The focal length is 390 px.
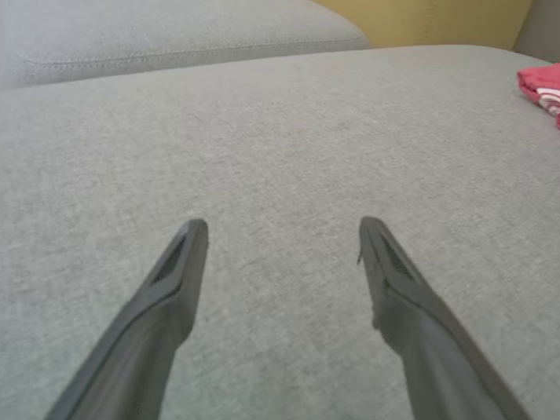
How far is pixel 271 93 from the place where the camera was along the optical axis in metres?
0.273

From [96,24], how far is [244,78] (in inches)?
12.04

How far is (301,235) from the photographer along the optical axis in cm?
16.0

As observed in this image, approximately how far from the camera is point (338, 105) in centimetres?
26.4

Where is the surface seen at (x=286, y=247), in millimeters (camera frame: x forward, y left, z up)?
(154, -3, -15)

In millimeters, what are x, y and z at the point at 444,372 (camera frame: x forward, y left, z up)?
(65, -28, -28)

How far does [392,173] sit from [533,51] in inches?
32.12

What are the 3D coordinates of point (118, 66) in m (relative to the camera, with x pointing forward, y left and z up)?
(0.460, 0.195, 0.175)

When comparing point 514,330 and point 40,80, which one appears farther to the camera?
point 40,80

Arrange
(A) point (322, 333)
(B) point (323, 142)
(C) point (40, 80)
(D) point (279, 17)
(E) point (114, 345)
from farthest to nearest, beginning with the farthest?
(D) point (279, 17) → (C) point (40, 80) → (B) point (323, 142) → (A) point (322, 333) → (E) point (114, 345)

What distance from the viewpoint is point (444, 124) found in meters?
0.255

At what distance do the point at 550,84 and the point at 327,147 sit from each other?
0.725ft

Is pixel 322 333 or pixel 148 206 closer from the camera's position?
pixel 322 333

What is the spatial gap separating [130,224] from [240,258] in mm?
48

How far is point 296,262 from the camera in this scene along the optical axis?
148 millimetres

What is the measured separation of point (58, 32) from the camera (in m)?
0.467

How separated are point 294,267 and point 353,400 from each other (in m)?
0.050

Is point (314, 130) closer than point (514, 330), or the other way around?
point (514, 330)

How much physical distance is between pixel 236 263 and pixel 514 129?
232mm

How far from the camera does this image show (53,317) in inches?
4.81

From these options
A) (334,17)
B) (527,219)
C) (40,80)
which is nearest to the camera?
(527,219)

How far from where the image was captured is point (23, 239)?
14.5cm

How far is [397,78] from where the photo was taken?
32.8cm
